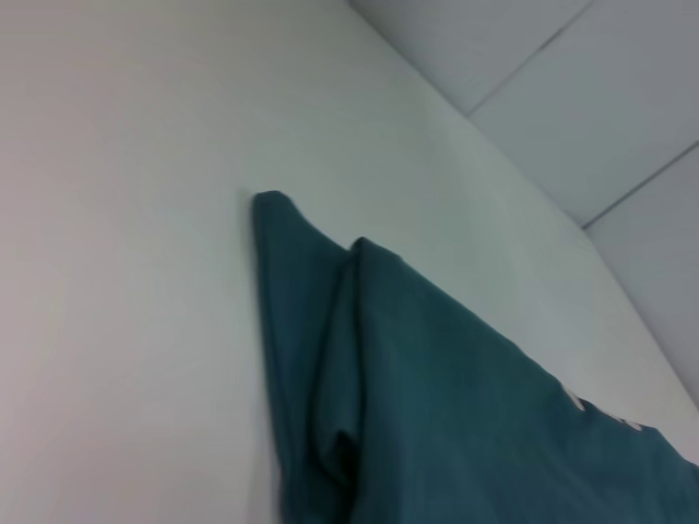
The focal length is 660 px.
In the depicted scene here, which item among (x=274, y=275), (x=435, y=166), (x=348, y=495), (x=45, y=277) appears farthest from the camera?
(x=435, y=166)

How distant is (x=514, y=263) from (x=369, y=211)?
0.982ft

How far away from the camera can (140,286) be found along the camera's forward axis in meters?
0.26

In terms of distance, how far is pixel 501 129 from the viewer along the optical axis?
1.17 m

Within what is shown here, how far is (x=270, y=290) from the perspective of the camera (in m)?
0.32

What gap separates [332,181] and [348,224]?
46mm

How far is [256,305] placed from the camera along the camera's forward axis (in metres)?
0.31

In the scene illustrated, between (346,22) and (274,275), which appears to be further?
(346,22)

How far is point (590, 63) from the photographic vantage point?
3.641ft

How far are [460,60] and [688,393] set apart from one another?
643 mm

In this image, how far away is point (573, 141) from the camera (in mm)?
1214

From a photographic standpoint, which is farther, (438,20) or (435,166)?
(438,20)

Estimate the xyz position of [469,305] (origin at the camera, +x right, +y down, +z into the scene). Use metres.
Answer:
(0.102, 0.031, 0.535)

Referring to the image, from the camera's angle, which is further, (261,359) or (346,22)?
(346,22)

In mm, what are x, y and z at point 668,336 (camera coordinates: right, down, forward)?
(552, 119, 1137)

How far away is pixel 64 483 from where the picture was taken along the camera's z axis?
18.3 cm

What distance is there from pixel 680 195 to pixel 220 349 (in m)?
1.19

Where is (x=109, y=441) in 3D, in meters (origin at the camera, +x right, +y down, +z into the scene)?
(-0.070, 0.053, 0.202)

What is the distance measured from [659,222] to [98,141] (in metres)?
1.18

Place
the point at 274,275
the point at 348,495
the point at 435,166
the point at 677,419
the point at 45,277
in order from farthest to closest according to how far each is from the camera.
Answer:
the point at 677,419
the point at 435,166
the point at 274,275
the point at 348,495
the point at 45,277

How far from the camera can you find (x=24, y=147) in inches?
10.25

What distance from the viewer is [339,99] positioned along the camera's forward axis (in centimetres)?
63.8

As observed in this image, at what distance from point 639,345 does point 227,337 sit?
2.892 feet
